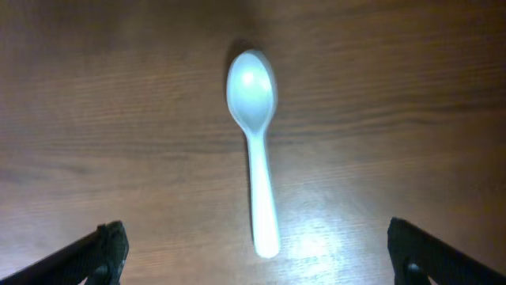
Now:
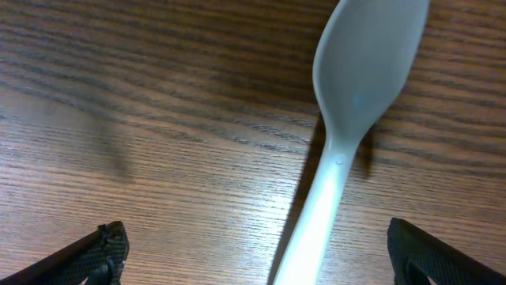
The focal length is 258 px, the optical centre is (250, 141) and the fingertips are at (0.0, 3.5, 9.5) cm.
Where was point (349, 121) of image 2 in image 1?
[255, 126]
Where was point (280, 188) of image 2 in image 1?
[239, 171]
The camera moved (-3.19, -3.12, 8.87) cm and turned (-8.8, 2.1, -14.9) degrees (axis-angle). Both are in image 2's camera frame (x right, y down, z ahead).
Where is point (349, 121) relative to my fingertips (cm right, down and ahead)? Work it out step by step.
Match in image 1: (255, 126)
Lens distortion: small
Without the rotation = (255, 126) rotated by (8.8, -2.1, 14.9) degrees = (255, 87)
Shift in x = 255 - 349 = -94 px
Pixels from centre = 255 - 250 = 5 px
Depth = (focal length * move right - pixels from centre * move ahead) / shift = (258 * (-3.19) - 5 * 8.87) / (-94) = (-823.02 - 44.35) / (-94) = -867.37 / (-94) = 9.2 cm
Right of the camera = (x - centre x) * depth / focal length = (349 - 250) * 9.2 / 258 = 3.5 cm
Down from the camera = (y - centre y) * depth / focal length = (121 - 141) * 9.2 / 258 = -0.7 cm
Offset = (right, down, depth) - fingertips = (3.5, -0.7, 9.2) - (0.0, 3.5, 9.5) = (3.5, -4.2, -0.3) cm
Between the fingers? no
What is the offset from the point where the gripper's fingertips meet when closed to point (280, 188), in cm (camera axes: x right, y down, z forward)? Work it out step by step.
Match in image 1: (239, 171)
Lens distortion: small
Without the rotation = (239, 171) rotated by (8.8, -2.1, 14.9) degrees = (227, 127)
Shift in y = 127 - 188 = -61 px
Pixels from centre = 127 - 141 = -14 px
Depth = (focal length * move down - pixels from centre * move ahead) / shift = (258 * (-3.12) - (-14) * 8.87) / (-61) = (-804.96 - (-124.18)) / (-61) = -680.78 / (-61) = 11.2 cm
Right of the camera = (x - centre x) * depth / focal length = (280 - 250) * 11.2 / 258 = 1.3 cm
Down from the camera = (y - centre y) * depth / focal length = (188 - 141) * 11.2 / 258 = 2.0 cm
Offset = (right, down, depth) - fingertips = (1.3, 2.0, 11.2) - (0.0, 3.5, 9.5) = (1.3, -1.5, 1.7) cm
Between the fingers? no
